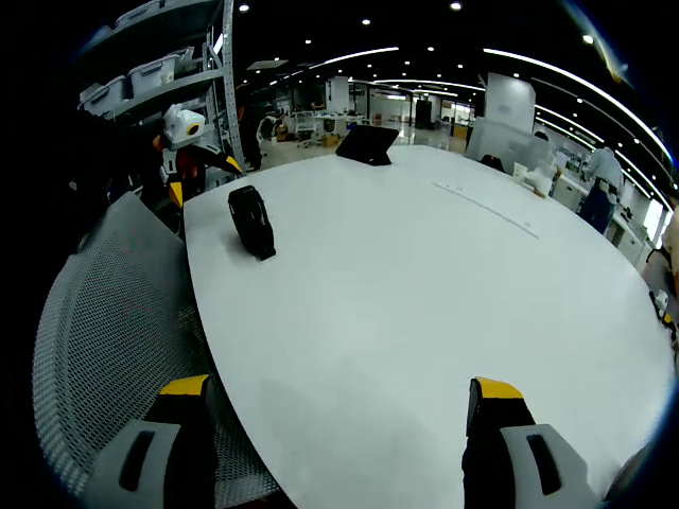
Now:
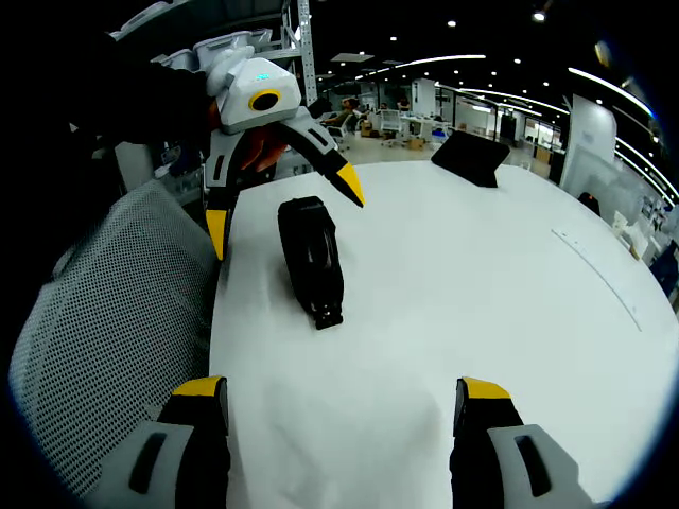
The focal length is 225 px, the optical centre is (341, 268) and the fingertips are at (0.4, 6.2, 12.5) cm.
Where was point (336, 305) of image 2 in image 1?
[272, 245]
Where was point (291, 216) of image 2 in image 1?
[238, 196]
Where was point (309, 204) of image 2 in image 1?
[246, 189]
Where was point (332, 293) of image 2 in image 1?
[267, 239]
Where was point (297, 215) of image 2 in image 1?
[245, 193]
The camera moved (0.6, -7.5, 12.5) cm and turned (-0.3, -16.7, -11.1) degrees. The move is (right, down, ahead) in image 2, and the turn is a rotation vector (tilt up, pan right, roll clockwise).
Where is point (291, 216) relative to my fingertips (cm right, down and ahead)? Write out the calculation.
In image 1: (238, 196)
Lens distortion: too large to triangulate
Estimated depth ≈ 18.0 cm
Right of the camera ≈ -4.2 cm
Down from the camera ≈ -4.3 cm
From the fingertips = (right, down, depth) - fingertips = (-4.2, -4.3, 18.0) - (0.4, 6.2, 12.5) = (-4.6, -10.5, 5.5) cm
Would closing now pinch that exact spot? no
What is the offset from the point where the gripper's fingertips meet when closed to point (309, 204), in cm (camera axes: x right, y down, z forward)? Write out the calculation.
In image 1: (246, 189)
Lens distortion: too large to triangulate
Estimated depth ≈ 18.4 cm
Right of the camera ≈ -2.7 cm
Down from the camera ≈ -5.4 cm
From the fingertips = (right, down, depth) - fingertips = (-2.7, -5.4, 18.4) - (0.4, 6.2, 12.5) = (-3.1, -11.6, 5.9) cm
Would closing now pinch that exact spot? no
